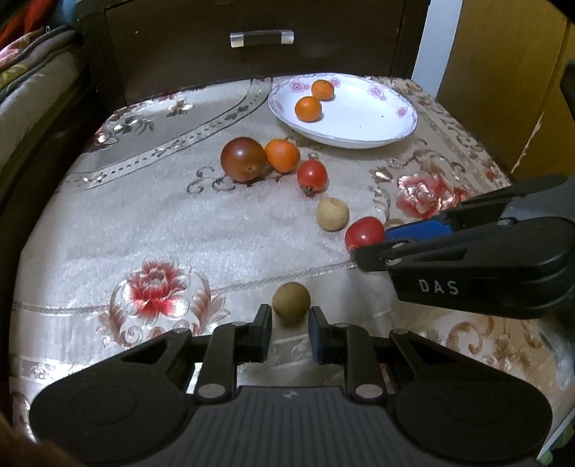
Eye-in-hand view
Compare the depth of the point at (x=440, y=277) and the point at (x=166, y=242); which is closer to the camera?
Answer:
The point at (x=440, y=277)
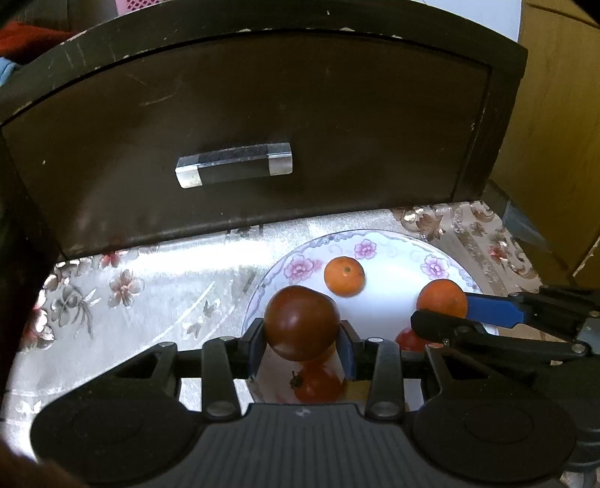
Compare the depth of the point at (x=390, y=302) and the point at (x=216, y=218); which is closer to the camera?
Answer:
The point at (x=390, y=302)
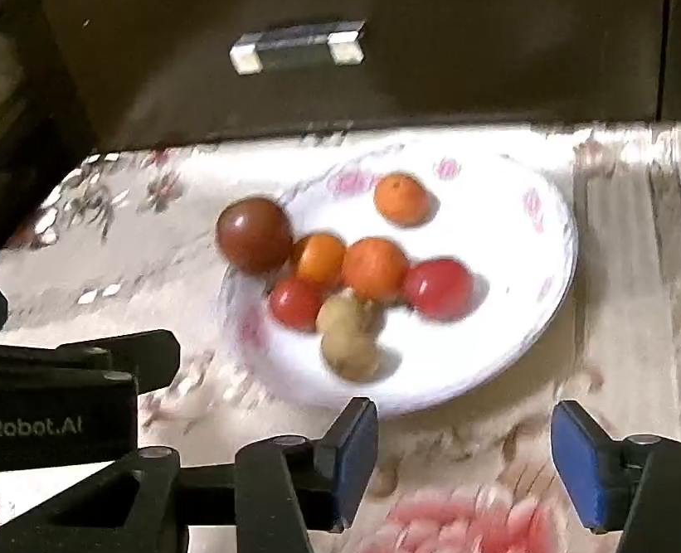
Compare the depth of the point at (x=281, y=415) and the point at (x=427, y=167); which is closer to the camera?
Answer:
The point at (x=281, y=415)
